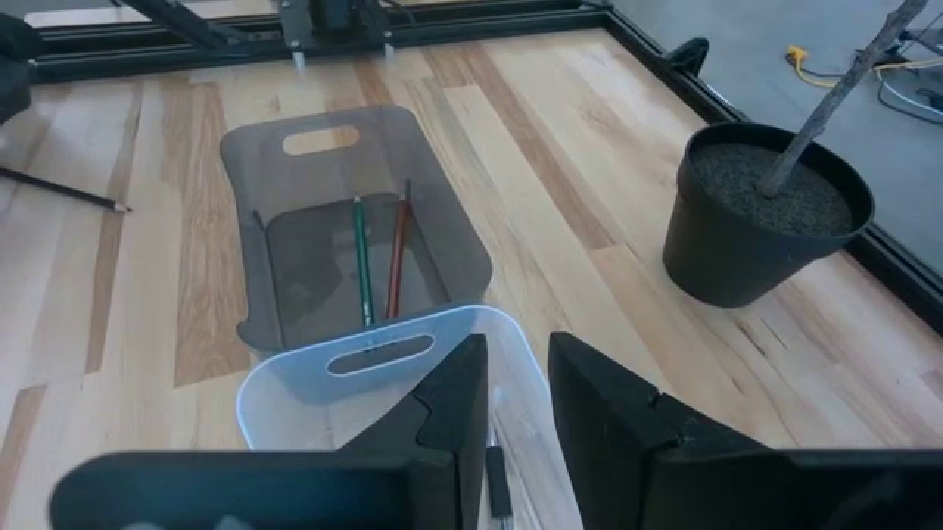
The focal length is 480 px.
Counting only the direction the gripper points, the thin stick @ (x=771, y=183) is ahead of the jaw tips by 23 centimeters.
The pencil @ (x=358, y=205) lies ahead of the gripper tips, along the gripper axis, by 30 centimeters.
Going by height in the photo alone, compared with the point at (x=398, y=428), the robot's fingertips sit higher.
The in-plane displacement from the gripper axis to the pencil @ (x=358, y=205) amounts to 11 centimeters to the left and 4 centimeters down.
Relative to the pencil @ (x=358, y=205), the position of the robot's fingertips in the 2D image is lower.
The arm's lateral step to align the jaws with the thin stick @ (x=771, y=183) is 19 centimeters to the right.
